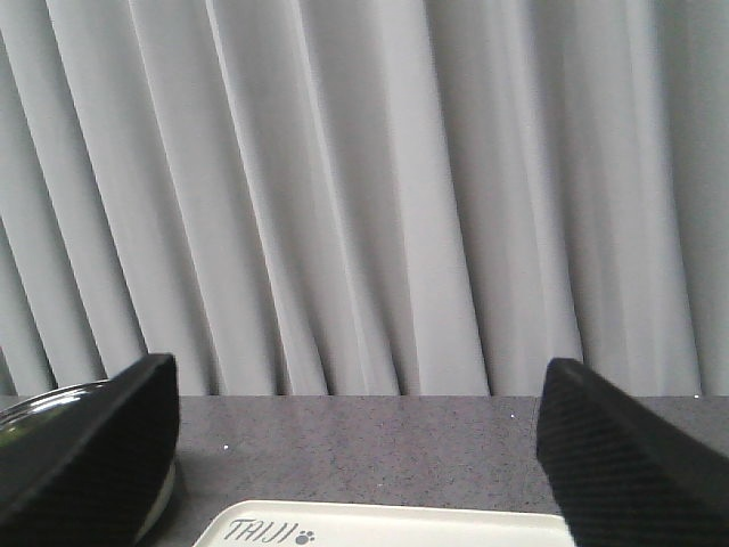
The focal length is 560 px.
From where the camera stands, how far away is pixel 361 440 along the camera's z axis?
74.1 centimetres

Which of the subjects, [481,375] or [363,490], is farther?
[481,375]

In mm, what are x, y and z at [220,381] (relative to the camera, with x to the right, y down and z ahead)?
(-245, 215, 974)

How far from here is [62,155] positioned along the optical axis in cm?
92.3

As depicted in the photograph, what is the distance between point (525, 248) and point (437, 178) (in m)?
0.146

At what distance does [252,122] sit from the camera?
0.792 m

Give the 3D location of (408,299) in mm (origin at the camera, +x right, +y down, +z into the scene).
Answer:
(64, 61, 804)

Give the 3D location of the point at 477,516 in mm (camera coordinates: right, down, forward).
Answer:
(109, 249, 544)

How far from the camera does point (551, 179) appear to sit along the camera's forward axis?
680 millimetres

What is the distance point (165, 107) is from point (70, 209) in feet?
0.896

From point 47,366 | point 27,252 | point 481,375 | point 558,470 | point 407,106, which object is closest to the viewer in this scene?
point 558,470

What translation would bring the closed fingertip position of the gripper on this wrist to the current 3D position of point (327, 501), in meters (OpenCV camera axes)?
(-0.040, 0.240, 0.506)

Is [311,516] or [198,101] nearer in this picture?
[311,516]

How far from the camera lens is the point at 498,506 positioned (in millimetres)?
568

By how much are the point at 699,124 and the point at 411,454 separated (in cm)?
50.1

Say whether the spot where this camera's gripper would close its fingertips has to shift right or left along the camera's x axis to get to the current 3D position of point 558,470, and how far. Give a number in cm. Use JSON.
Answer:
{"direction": "right", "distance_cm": 3.8}

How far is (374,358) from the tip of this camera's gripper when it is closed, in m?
0.720

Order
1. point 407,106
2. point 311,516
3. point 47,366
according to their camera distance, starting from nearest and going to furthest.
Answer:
point 311,516, point 407,106, point 47,366

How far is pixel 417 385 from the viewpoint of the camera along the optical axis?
0.836 m

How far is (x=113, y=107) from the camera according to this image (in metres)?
0.869

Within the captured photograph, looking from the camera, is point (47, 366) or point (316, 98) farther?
point (47, 366)

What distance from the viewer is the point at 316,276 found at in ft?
2.803

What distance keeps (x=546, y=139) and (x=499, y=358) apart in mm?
304

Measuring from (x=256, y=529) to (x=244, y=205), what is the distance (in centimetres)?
45.4

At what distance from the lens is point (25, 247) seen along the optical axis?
3.327 ft

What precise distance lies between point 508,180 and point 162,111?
50.1cm

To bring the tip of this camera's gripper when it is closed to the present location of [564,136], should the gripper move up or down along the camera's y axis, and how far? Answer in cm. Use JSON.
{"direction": "up", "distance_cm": 17.3}
